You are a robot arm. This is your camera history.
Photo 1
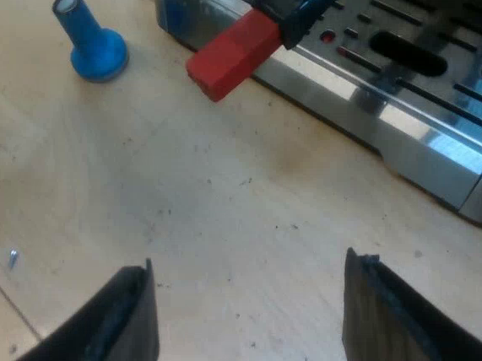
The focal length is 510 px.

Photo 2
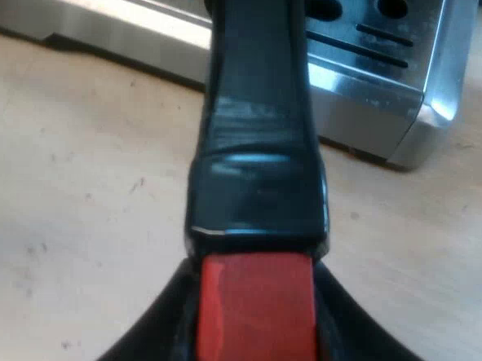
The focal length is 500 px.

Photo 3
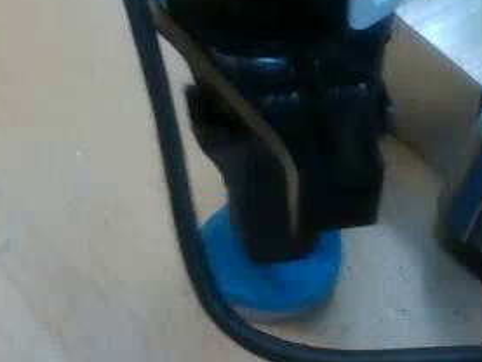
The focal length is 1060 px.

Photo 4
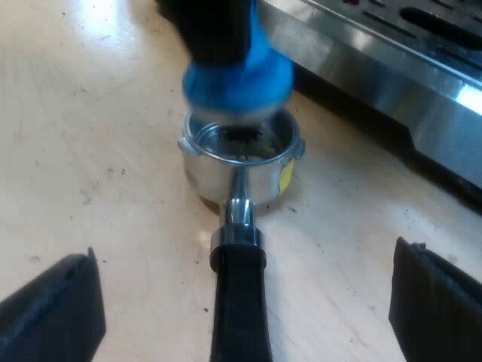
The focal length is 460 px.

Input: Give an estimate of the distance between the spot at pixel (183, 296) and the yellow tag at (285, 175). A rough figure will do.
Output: Roughly 8 centimetres.
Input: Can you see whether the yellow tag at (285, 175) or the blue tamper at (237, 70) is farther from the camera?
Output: I'd go with the yellow tag.
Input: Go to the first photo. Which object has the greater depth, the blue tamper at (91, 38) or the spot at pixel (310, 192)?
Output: The blue tamper at (91, 38) is more distant.
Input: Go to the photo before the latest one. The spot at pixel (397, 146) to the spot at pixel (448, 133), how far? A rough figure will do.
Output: It's about 3 centimetres.
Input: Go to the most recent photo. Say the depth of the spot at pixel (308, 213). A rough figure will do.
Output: I'd estimate 25 centimetres.
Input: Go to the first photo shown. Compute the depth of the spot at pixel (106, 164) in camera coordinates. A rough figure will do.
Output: It's about 42 centimetres away.
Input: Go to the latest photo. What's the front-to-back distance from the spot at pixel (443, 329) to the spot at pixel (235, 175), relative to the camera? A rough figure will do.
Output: The spot at pixel (235, 175) is 13 centimetres farther back.
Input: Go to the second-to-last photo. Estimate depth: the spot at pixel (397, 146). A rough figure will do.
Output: Somewhere near 42 centimetres.
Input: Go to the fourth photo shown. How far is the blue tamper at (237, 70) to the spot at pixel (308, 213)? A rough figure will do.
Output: About 9 centimetres apart.
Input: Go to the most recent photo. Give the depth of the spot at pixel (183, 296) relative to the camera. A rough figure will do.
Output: It's roughly 21 centimetres from the lens.
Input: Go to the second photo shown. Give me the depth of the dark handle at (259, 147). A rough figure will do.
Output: Close to 10 centimetres.
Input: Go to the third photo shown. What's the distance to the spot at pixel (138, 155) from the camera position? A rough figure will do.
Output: The spot at pixel (138, 155) sits about 41 centimetres away.
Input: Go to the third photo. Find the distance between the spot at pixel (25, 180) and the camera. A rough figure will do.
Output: 41 centimetres or so.
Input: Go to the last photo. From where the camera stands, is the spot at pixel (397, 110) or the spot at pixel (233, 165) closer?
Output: That would be the spot at pixel (233, 165).
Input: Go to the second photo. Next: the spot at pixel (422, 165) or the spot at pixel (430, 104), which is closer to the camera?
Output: It's the spot at pixel (430, 104).
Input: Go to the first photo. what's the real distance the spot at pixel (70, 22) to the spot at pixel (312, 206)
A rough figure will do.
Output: I get 24 centimetres.
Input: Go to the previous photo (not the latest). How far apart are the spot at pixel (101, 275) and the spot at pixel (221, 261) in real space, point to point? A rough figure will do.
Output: About 4 centimetres, straight-line.
